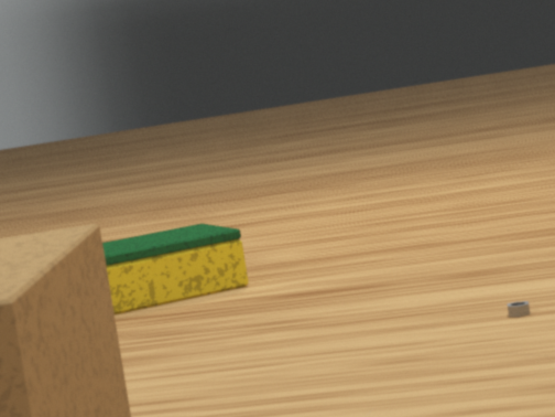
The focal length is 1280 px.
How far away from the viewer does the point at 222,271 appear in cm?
78.3

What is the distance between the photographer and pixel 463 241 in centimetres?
84.5

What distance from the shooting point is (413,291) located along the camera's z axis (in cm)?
69.3

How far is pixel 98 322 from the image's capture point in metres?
0.32

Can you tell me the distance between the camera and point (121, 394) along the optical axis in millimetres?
335

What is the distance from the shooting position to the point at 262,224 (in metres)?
1.11

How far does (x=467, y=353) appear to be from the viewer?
1.764 feet

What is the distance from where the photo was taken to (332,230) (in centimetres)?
100.3

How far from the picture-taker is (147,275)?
2.510ft
